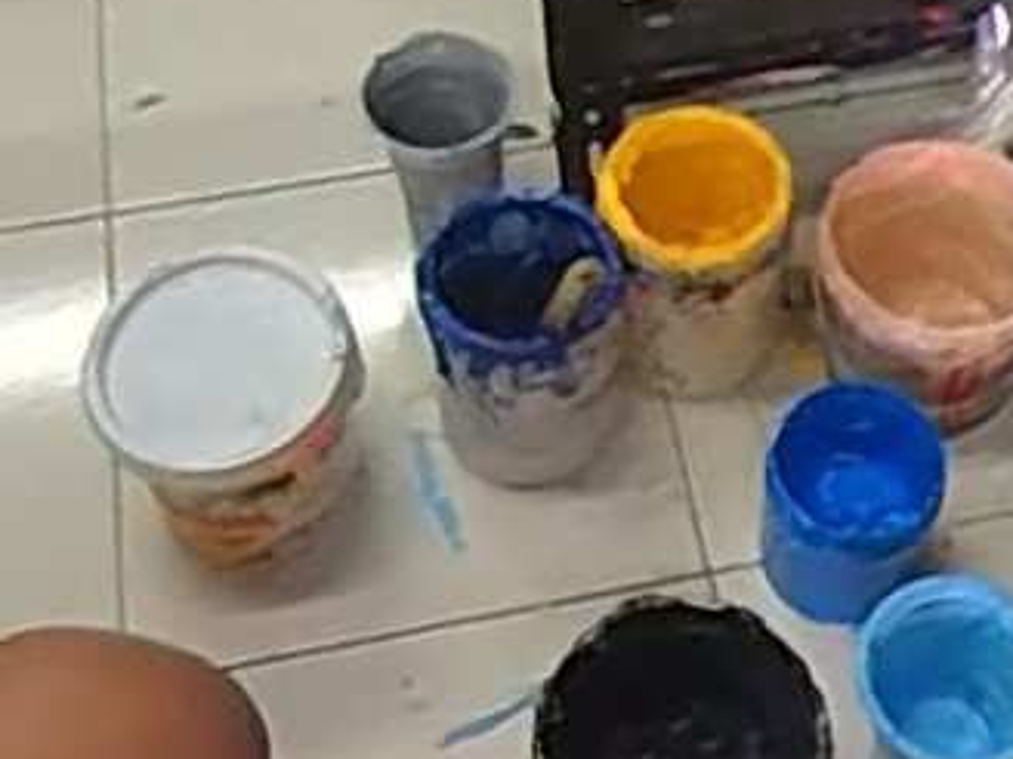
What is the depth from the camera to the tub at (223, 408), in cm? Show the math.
Edges: (223, 248), (223, 568)
Actual size across the line of sight ≈ 16.6 cm
Apparent size = 568 - 248 = 320 px
Focal length ≈ 1850 px
Distance = focal length * actual size / apparent size = 1850 * 16.6 / 320 = 96.0 cm
